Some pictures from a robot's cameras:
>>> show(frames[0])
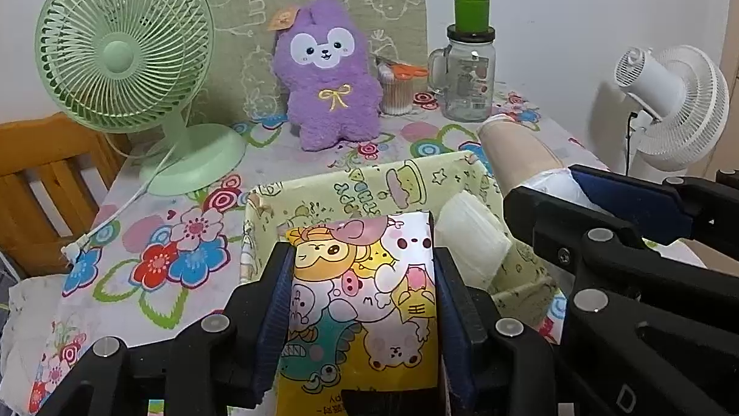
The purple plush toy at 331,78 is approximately 12.8 centimetres in width.
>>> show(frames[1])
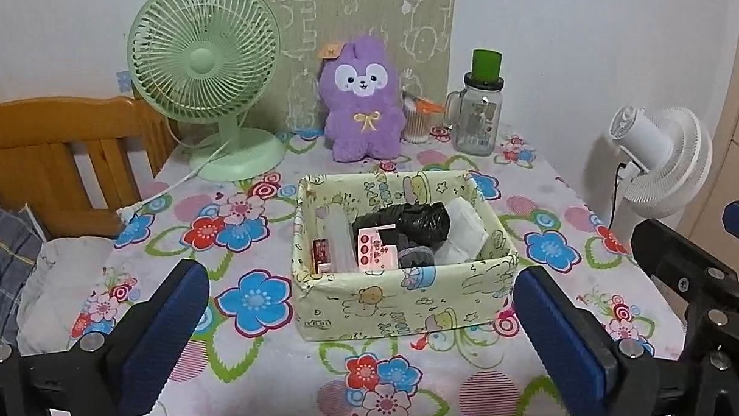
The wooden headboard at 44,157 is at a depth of 66.4 centimetres.
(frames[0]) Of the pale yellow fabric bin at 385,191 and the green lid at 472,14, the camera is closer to the pale yellow fabric bin.
